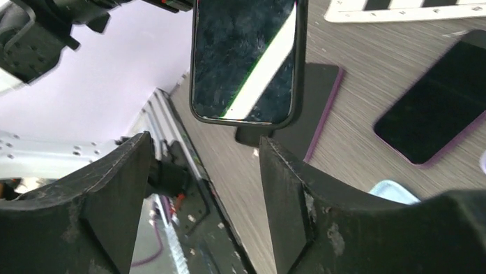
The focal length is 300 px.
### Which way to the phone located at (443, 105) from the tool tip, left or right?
right

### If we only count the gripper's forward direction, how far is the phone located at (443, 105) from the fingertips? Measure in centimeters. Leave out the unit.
11.4

